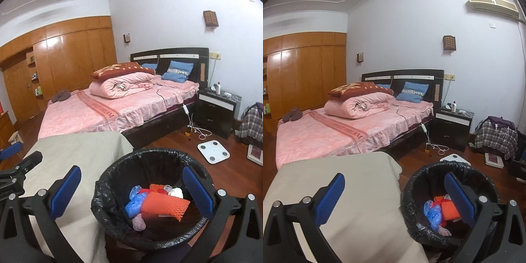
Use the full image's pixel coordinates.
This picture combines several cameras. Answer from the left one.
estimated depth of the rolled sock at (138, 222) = 313 mm.
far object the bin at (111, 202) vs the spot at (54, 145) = The spot at (54, 145).
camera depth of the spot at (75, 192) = 338 mm.
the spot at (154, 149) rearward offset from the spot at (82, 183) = 67 mm.
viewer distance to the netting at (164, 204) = 333 mm.
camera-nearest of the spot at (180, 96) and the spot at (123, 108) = The spot at (123, 108).
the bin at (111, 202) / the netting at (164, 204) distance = 165 mm.
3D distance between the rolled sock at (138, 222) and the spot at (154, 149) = 263 mm.
